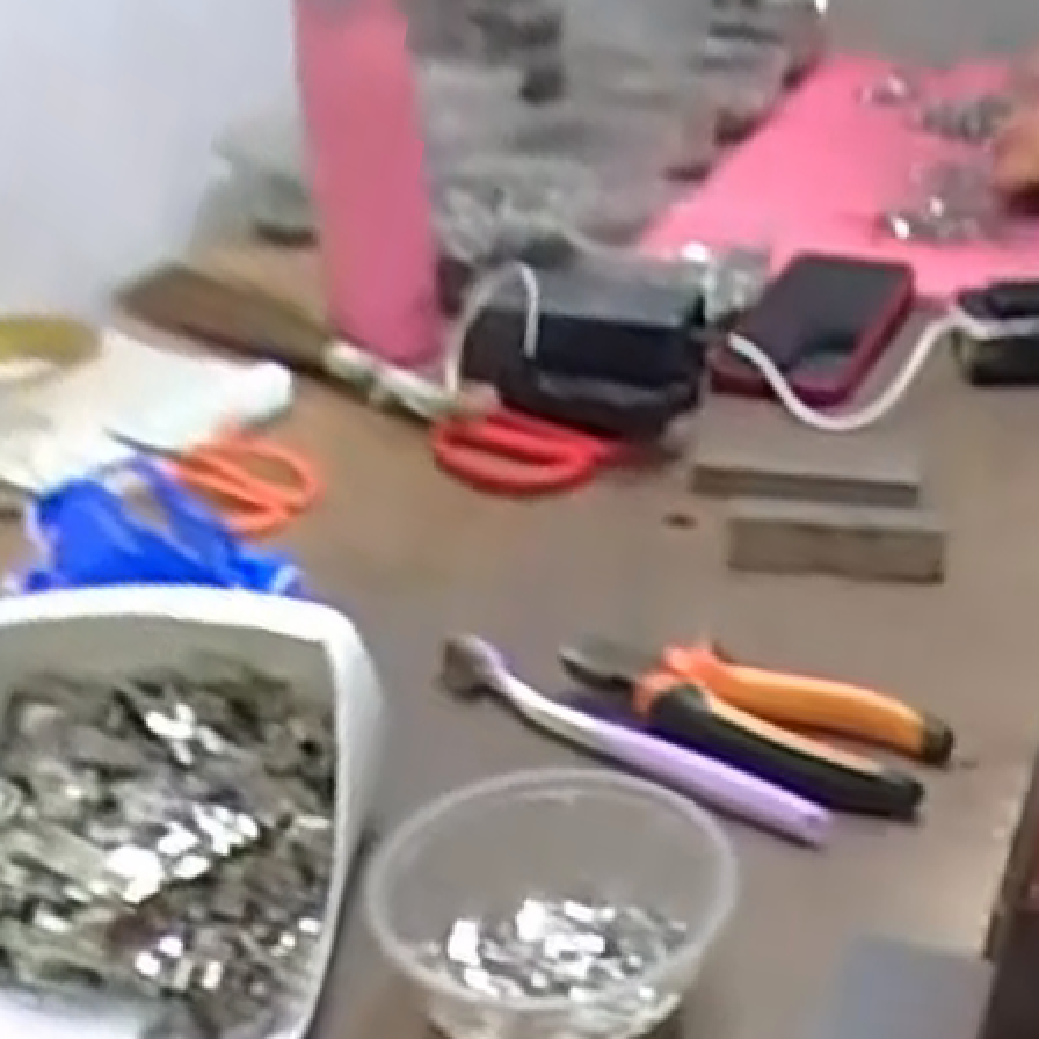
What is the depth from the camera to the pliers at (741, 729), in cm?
66.3
